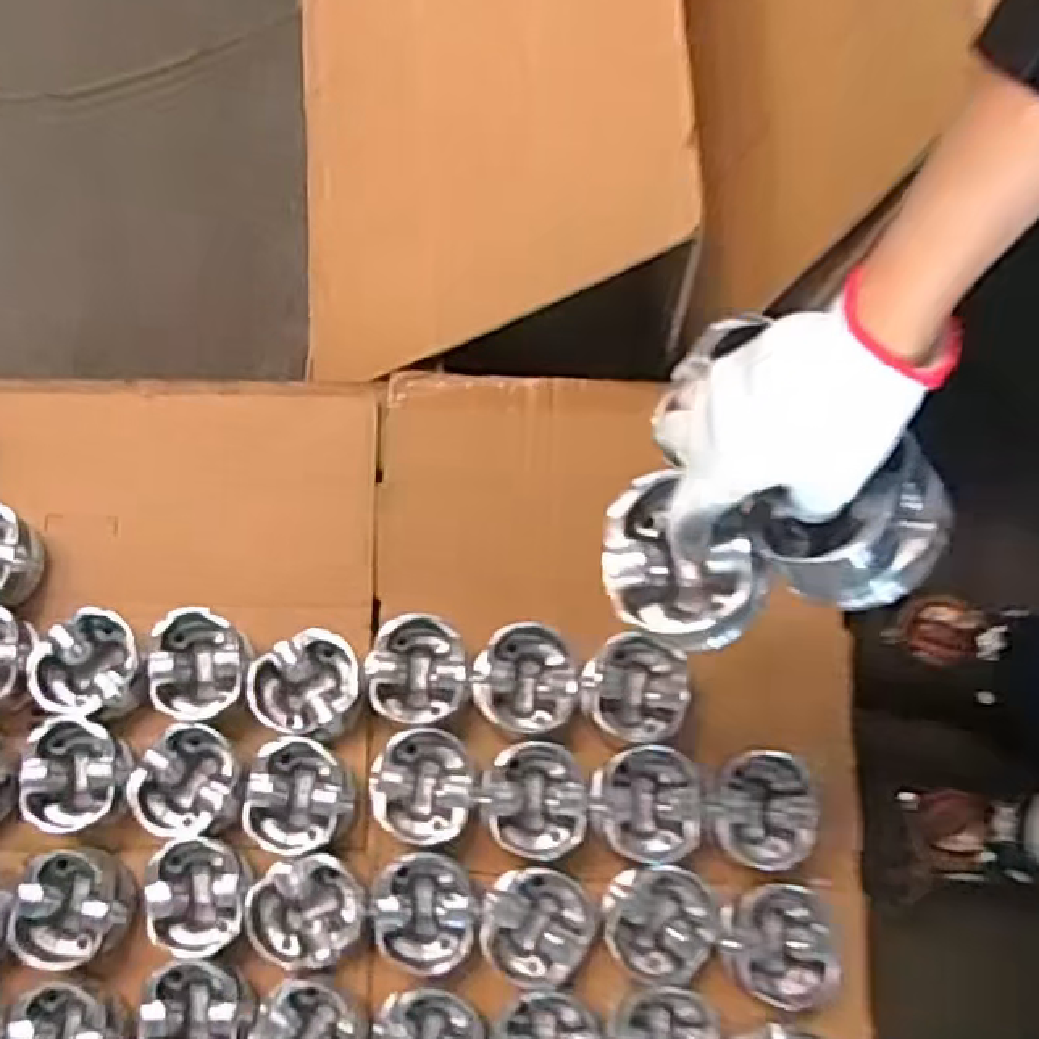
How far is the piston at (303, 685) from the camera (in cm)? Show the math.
Endpoints: (245, 685), (362, 685)
True size: about 9.2 cm
Size in pixels = 362 - 245 = 117 px
Focal length: about 1000 px
Depth = focal length * true size / size in pixels = 1000 * 9.2 / 117 = 78.6 cm
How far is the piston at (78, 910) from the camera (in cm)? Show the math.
Endpoints: (10, 911), (134, 910)
True size: about 9.5 cm
Size in pixels = sqrt((134 - 10)^2 + (911 - 910)^2) = 124 px
Depth = focal length * true size / size in pixels = 1000 * 9.5 / 124 = 76.6 cm
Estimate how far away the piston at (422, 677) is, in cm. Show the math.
Endpoints: (416, 614), (416, 726)
True size: about 8.9 cm
Size in pixels = 726 - 614 = 112 px
Depth = focal length * true size / size in pixels = 1000 * 8.9 / 112 = 79.5 cm
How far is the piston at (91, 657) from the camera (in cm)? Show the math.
Endpoints: (26, 664), (142, 663)
True size: about 9.1 cm
Size in pixels = sqrt((142 - 26)^2 + (664 - 663)^2) = 116 px
Depth = focal length * true size / size in pixels = 1000 * 9.1 / 116 = 78.4 cm
